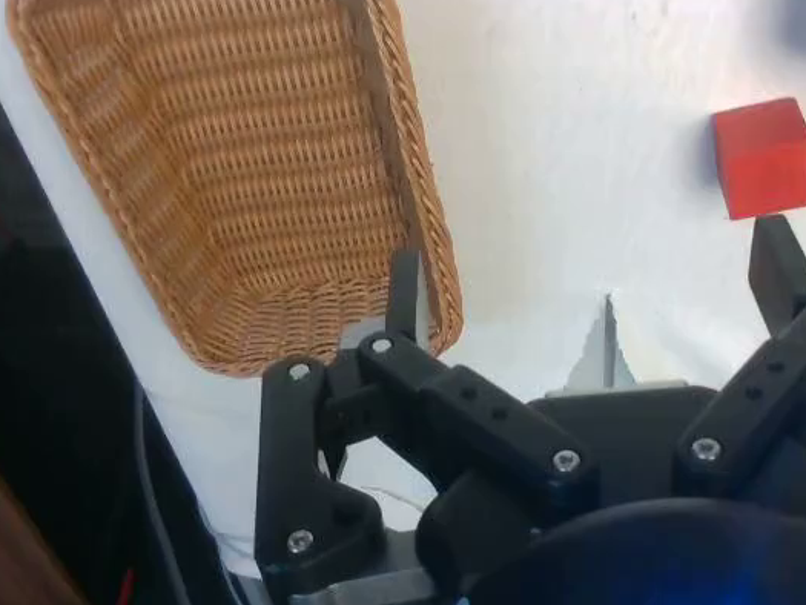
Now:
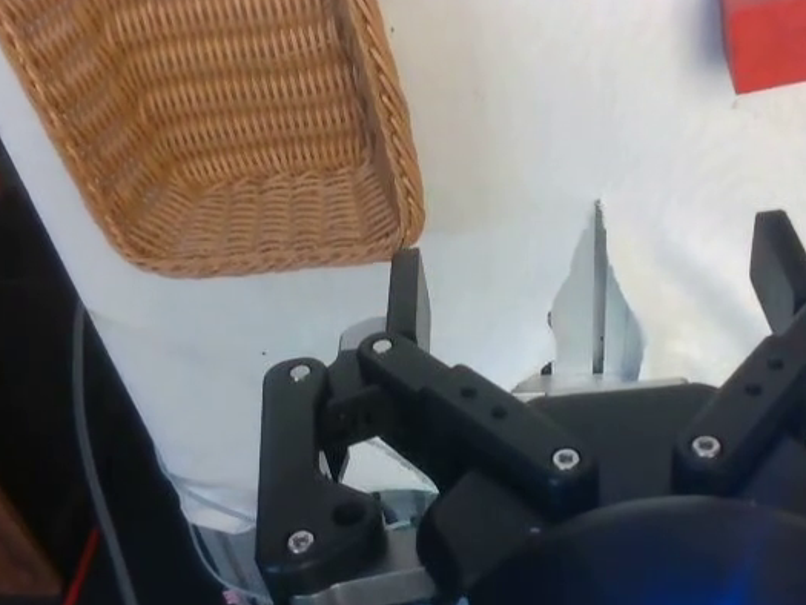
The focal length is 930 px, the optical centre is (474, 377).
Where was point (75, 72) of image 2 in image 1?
[158, 212]
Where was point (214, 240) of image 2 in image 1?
[274, 343]
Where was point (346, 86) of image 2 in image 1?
[392, 212]
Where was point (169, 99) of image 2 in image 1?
[235, 225]
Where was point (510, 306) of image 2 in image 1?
[530, 381]
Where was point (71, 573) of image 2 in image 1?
out of view
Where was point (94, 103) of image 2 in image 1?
[173, 235]
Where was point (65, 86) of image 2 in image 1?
[150, 225]
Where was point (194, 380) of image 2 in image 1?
[241, 449]
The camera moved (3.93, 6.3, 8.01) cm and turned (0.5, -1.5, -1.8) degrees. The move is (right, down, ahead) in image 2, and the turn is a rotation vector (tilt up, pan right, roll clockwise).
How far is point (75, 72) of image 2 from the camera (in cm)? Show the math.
In image 1: (158, 212)
Lens distortion: small
Without the rotation = (158, 212) rotated by (-0.5, 1.5, 1.8) degrees = (191, 212)
Disparity in y = 212 - 72 = 140 px
Pixels from centre = 212 - 377 = -165 px
Depth = (focal length × move down - pixels from centre × move ahead) / disparity = (930 × 6.3 - (-165) × 8.01) / 140 = (5859 - (-1321.65)) / 140 = 7180.65 / 140 = 51.3 cm
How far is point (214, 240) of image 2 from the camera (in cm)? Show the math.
In image 1: (274, 343)
Lens distortion: small
Without the rotation = (274, 343) rotated by (-0.5, 1.5, 1.8) degrees = (300, 345)
Disparity in y = 345 - 240 = 105 px
Pixels from centre = 345 - 377 = -32 px
Depth = (focal length × move down - pixels from centre × move ahead) / disparity = (930 × 6.3 - (-32) × 8.01) / 105 = (5859 - (-256.32)) / 105 = 6115.32 / 105 = 58.2 cm
